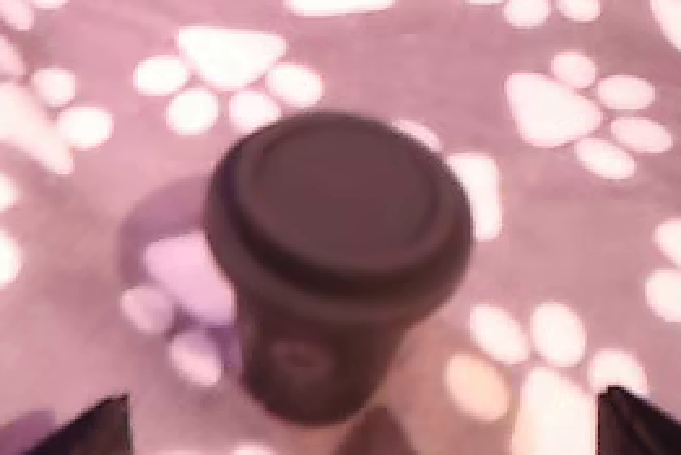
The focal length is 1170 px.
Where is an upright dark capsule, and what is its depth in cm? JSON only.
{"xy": [339, 261], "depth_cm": 14.2}
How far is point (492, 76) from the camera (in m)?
0.23
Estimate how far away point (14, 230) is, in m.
0.18
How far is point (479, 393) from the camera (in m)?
0.18
